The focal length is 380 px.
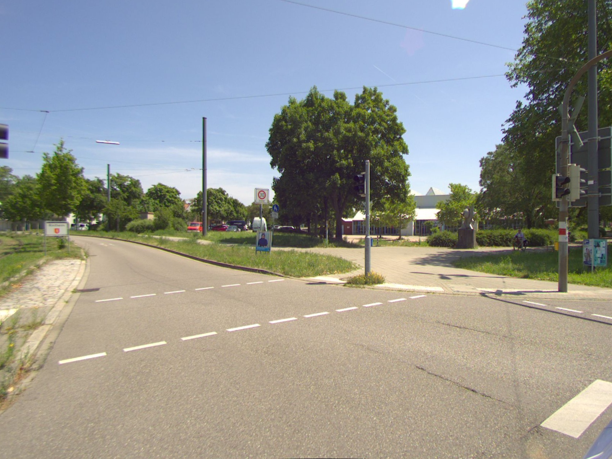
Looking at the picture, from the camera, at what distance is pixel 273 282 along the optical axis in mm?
10406

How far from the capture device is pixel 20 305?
7.81 metres

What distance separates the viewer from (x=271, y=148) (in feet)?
106

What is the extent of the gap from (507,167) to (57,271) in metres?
45.6

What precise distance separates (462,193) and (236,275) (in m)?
66.1

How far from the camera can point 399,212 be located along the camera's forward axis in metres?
67.1

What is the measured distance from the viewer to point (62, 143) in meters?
24.4

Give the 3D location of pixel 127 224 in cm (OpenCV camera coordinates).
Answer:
(-2716, -74, 5926)

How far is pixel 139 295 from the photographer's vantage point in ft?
28.8

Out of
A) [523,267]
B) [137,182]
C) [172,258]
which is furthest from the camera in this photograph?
[137,182]

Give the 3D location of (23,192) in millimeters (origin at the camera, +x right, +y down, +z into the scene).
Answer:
(-39951, -5056, 55903)

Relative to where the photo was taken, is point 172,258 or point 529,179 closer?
point 172,258

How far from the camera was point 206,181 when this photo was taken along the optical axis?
3654 cm

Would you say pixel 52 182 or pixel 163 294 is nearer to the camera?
pixel 163 294

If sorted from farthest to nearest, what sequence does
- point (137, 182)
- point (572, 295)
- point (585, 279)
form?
point (137, 182) → point (585, 279) → point (572, 295)

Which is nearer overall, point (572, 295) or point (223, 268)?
point (572, 295)

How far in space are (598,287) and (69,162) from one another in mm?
26653

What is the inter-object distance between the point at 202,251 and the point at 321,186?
10.8 metres

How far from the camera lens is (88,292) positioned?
9418mm

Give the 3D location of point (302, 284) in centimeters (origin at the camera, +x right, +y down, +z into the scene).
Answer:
(-9, 138, 996)

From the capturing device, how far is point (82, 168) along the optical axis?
81.9 ft

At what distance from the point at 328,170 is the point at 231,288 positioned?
19461 millimetres

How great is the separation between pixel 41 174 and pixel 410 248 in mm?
23516
